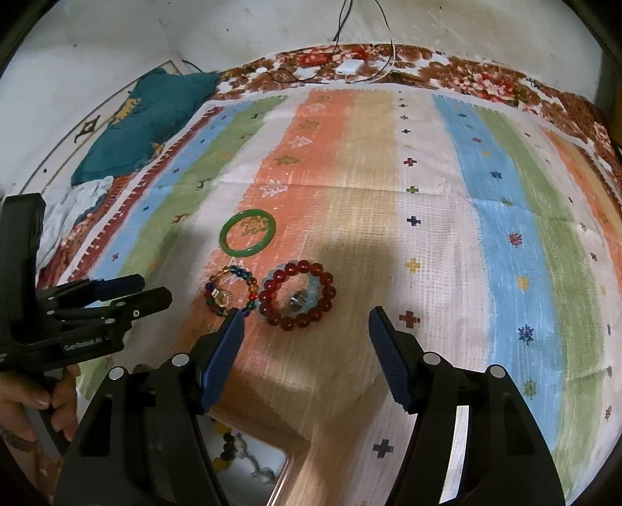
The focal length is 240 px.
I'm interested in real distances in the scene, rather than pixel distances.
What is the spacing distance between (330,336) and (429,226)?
162 mm

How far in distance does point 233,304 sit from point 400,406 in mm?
187

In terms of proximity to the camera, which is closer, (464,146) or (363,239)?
(363,239)

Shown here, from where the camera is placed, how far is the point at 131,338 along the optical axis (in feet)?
0.732

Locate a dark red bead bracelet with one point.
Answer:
(297, 295)

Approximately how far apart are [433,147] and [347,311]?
0.307 metres

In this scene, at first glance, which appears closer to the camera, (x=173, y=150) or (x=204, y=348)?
(x=204, y=348)

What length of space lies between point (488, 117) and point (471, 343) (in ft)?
1.756

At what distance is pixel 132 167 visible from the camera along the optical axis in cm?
49.8

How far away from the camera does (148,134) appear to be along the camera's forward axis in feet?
1.662

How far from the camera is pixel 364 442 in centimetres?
14.1

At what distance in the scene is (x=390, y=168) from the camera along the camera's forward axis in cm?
31.4

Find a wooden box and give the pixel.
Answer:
(296, 459)

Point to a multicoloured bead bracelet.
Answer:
(230,291)

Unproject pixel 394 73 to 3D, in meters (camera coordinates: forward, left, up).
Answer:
(0.535, -0.254, 0.547)

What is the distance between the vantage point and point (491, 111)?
39.5 cm

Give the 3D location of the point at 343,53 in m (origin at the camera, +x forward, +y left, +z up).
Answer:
(0.650, -0.124, 0.753)

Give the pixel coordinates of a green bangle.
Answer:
(248, 232)

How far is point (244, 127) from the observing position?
481 mm

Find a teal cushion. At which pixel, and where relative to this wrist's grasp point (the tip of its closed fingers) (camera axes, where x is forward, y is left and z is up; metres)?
[151,117], offset (0.405, 0.498, 0.469)

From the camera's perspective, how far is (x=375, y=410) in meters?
0.155

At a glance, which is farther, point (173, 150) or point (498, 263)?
point (173, 150)
